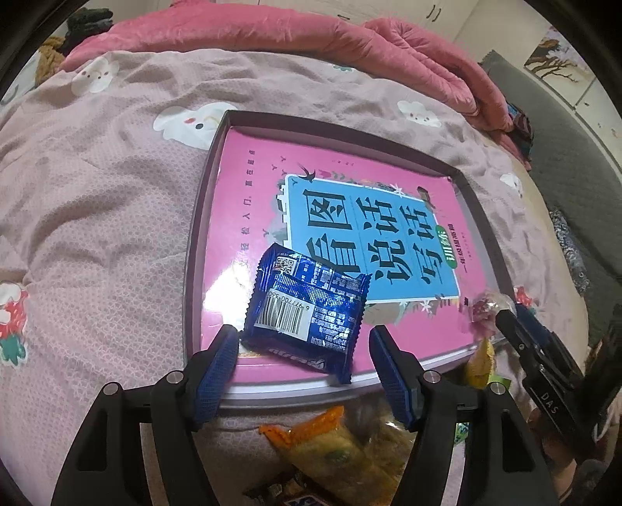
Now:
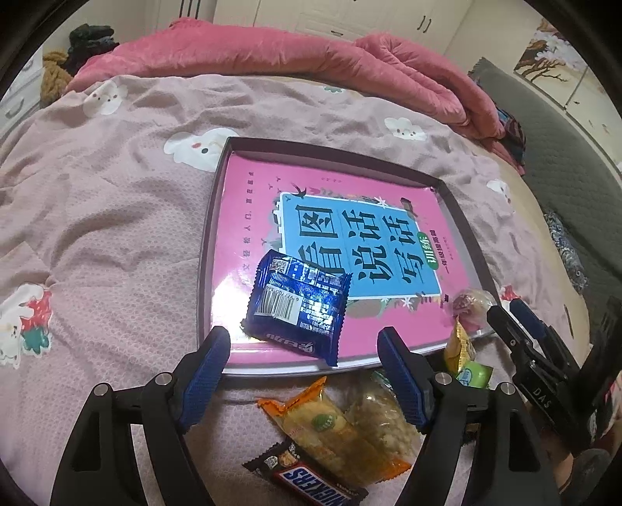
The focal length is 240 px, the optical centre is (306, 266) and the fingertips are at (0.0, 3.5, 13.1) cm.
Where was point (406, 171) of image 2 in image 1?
[423, 157]
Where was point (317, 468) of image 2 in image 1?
[326, 496]
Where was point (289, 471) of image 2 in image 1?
[295, 500]
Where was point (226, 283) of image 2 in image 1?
[219, 284]
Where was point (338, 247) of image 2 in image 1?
[352, 240]
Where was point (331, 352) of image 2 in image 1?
[344, 368]
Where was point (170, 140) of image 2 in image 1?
[161, 115]
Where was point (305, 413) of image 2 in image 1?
[316, 447]
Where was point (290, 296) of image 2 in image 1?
[299, 303]
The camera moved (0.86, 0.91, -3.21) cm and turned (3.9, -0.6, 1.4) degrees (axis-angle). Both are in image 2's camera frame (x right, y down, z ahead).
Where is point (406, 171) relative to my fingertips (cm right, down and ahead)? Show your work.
Same point in image 1: (423, 157)
Lens distortion: too large to triangulate
Depth ≈ 28.7 cm
Right of the camera ≈ 13.5 cm
Down from the camera ≈ -12.9 cm
From the fingertips = (right, down, depth) - fingertips = (13.5, -12.9, 28.7) - (0.0, 3.5, 13.1) = (13.5, -16.4, 15.6) cm
Between the fingers? no
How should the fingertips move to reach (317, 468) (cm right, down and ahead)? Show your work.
Same point in image 1: (326, 496)
Lens distortion: too large to triangulate
Depth ≈ 11.5 cm
Right of the camera ≈ 0.7 cm
Down from the camera ≈ 13.1 cm
From the fingertips = (right, down, depth) - fingertips = (0.7, 13.1, 11.5) - (0.0, 3.5, 13.1) = (0.7, 9.6, -1.6) cm
Between the fingers? no
